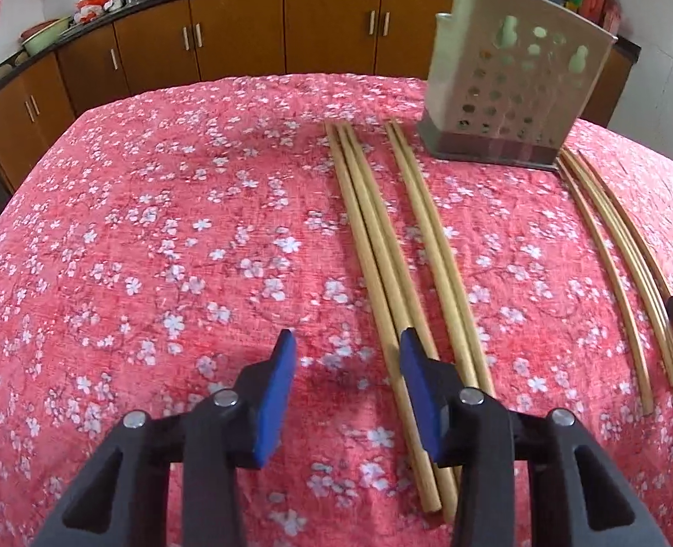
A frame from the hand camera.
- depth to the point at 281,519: 0.09 m
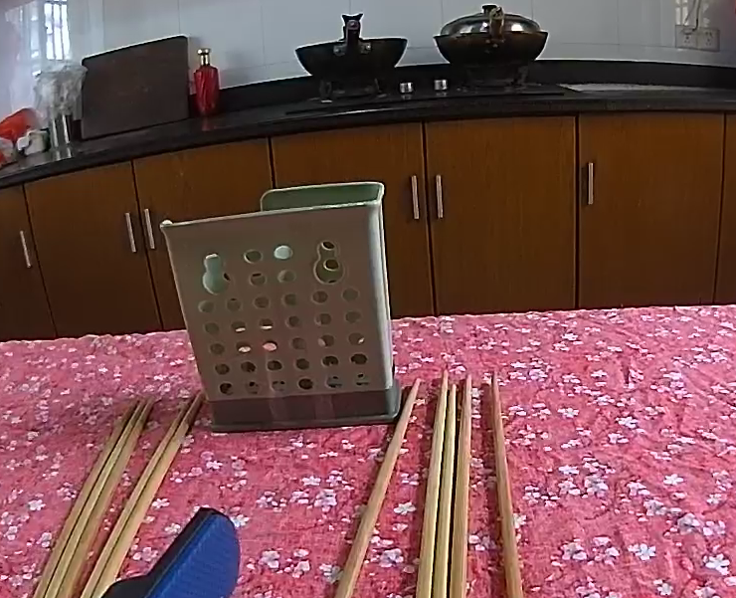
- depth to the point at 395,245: 1.56 m
